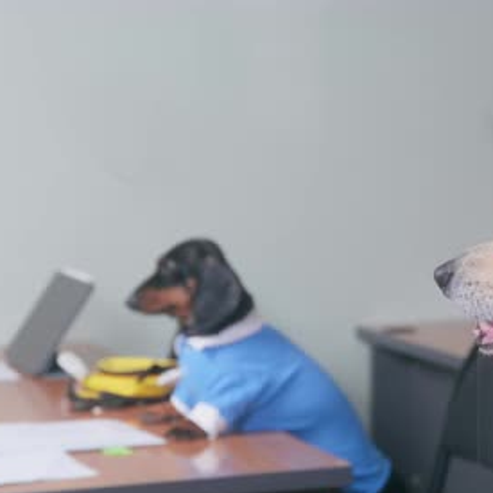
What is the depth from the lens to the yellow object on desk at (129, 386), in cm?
276.8
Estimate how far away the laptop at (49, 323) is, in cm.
310.5
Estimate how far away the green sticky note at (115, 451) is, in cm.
225.2
